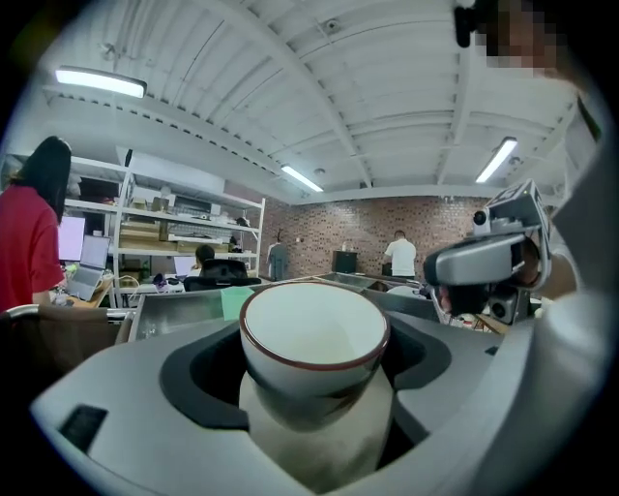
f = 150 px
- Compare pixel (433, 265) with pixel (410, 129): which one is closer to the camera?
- pixel (433, 265)
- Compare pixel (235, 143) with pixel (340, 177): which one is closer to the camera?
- pixel (235, 143)
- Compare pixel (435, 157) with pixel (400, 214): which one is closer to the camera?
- pixel (435, 157)
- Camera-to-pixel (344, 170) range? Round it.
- about 10 ft
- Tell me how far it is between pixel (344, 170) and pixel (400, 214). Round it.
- about 5 ft
